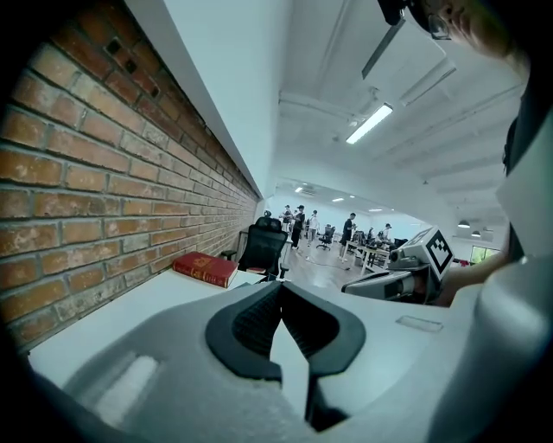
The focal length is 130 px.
[request] Depth difference? pixel <382, 204> vs. pixel <225, 189>. Answer in feet.
[reply] Approximately 7.6 ft
[request] whats closer to the camera pixel <261, 236> or pixel <198, 174>
[reply] Pixel <198, 174>
[request] What's the z-distance of pixel <341, 253> from the camera? Answer in feet.
[reply] Approximately 13.5 ft
